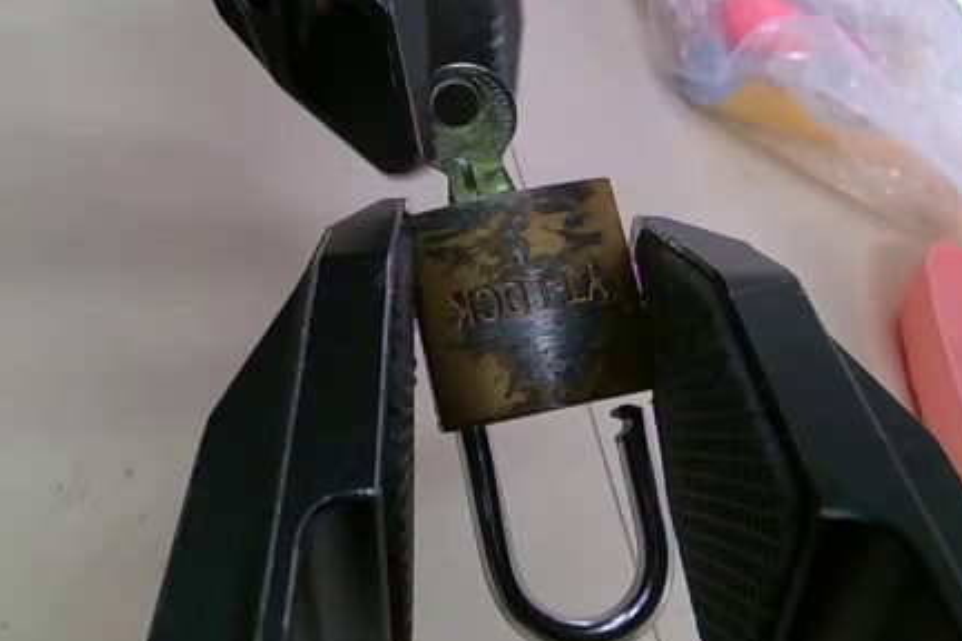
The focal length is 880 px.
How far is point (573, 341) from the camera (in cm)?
9.5
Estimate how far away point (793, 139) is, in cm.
43.4
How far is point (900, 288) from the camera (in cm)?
45.4
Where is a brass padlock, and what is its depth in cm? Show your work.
Position in the image: (528, 294)
Edge pixels: (503, 194), (550, 409)
Size in pixels = √((550 - 503)² + (409 - 194)²) = 220 px
Physical size ≈ 2.4 cm
Distance from the camera = focal length × physical size / size in pixels = 880 × 2.4 / 220 = 9.6 cm
